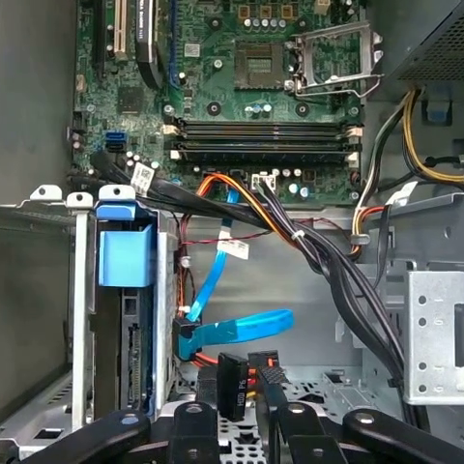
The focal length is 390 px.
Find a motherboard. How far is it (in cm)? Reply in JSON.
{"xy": [192, 87], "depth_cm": 32.6}
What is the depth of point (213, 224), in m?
0.333
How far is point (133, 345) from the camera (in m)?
0.184
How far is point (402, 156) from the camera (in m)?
0.331
